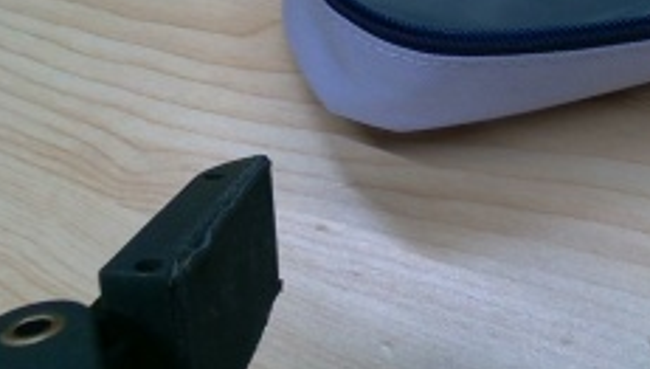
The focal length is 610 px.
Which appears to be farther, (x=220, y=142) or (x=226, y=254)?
(x=220, y=142)

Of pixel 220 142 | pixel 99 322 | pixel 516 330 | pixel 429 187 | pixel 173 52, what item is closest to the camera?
pixel 99 322

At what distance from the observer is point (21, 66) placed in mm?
225

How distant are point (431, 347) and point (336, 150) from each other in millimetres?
66

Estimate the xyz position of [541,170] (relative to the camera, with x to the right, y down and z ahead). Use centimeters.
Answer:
(6.1, -0.4, 16.5)

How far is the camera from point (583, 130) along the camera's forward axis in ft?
0.56

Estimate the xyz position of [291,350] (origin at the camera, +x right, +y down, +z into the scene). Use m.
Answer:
(-0.007, 0.039, 0.148)

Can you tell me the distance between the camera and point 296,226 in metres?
0.17

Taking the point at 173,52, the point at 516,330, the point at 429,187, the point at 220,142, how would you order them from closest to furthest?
the point at 516,330, the point at 429,187, the point at 220,142, the point at 173,52

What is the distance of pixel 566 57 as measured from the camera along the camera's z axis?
132mm

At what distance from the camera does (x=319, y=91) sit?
167mm

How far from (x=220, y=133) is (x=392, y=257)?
0.07 metres

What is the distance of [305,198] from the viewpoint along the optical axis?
0.567ft

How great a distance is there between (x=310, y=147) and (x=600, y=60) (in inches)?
3.37

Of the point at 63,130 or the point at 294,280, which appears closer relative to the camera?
the point at 294,280

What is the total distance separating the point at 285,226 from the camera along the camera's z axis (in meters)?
0.17

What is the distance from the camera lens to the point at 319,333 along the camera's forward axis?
149 mm

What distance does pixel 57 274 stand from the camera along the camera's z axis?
0.566 ft

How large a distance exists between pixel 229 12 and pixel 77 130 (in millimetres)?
66

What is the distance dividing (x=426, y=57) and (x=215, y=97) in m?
0.09

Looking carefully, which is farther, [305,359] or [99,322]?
[305,359]

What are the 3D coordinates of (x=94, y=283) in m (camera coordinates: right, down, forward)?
(-0.058, 0.025, 0.169)

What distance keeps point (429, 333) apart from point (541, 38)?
73 mm
